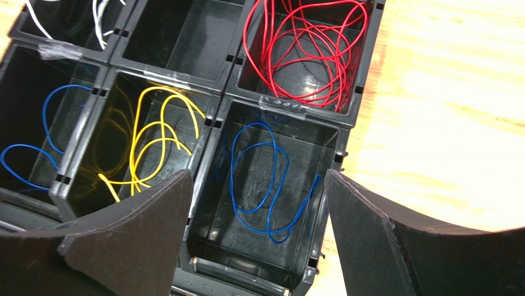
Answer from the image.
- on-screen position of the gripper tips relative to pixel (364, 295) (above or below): above
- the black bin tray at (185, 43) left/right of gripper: left
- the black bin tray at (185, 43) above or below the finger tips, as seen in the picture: above
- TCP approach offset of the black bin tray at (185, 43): 0.239 m
